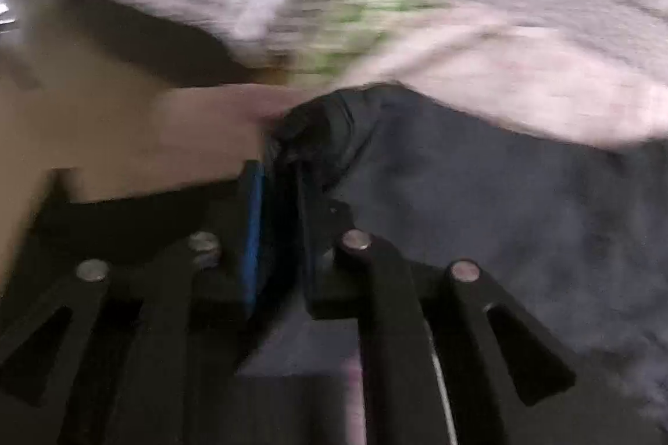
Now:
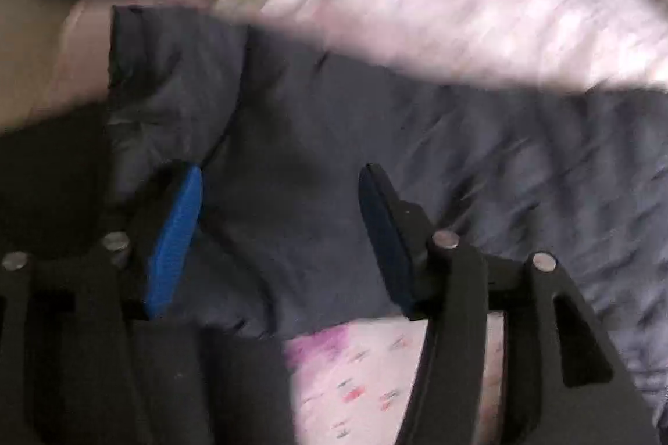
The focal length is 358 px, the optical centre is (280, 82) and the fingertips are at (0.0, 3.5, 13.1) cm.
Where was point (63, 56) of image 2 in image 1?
[160, 128]
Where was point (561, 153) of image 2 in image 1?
[625, 200]
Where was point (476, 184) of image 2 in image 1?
[543, 234]
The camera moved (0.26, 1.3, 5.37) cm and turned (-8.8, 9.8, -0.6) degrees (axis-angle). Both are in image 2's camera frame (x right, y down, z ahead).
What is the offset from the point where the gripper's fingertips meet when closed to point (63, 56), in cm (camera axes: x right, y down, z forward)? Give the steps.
Same point in image 1: (160, 128)
Lens distortion: too large to triangulate
Estimated depth: about 26.2 cm
Right of the camera: about -18.3 cm
Down from the camera: about -2.3 cm
Offset = (right, down, depth) - fingertips = (-18.3, -2.3, 26.2) - (0.0, 3.5, 13.1) = (-18.3, -5.8, 13.1) cm
Is that point where the fingertips would close? no
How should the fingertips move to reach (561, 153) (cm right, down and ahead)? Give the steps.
Same point in image 1: (625, 200)
Lens distortion: too large to triangulate
Estimated depth: about 23.1 cm
Right of the camera: about 24.0 cm
Down from the camera: about 6.0 cm
Offset = (right, down, depth) - fingertips = (24.0, 6.0, 23.1) - (0.0, 3.5, 13.1) = (24.0, 2.5, 10.0) cm
Is that point where the fingertips would close? no
